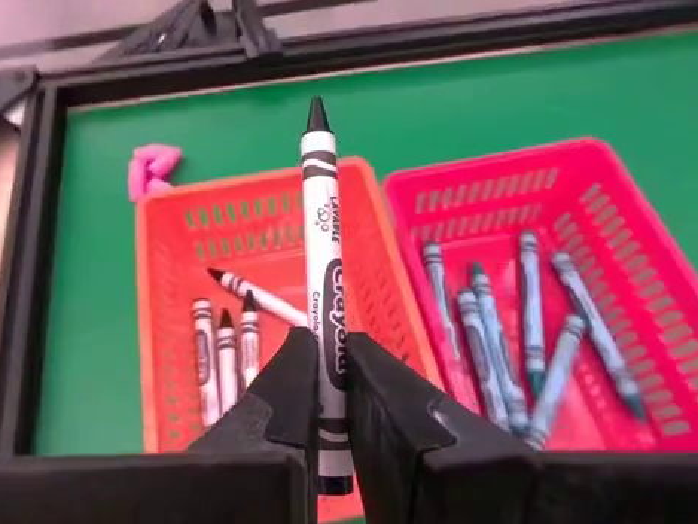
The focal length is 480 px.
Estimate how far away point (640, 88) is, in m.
0.319
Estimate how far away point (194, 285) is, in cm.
26.7
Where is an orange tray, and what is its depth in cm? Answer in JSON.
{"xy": [255, 224], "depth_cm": 25.5}
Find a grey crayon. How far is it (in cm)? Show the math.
Pixel: (320, 224)
Edges: (315, 97), (335, 494)
Apparent size = √((335 - 315)² + (494 - 97)²) = 398 px
Real size ≈ 8.9 cm
Distance = focal length · real size / apparent size = 480 · 8.9 / 398 = 10.7 cm
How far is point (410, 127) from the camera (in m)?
0.318
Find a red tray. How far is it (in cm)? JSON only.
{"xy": [551, 268], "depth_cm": 26.5}
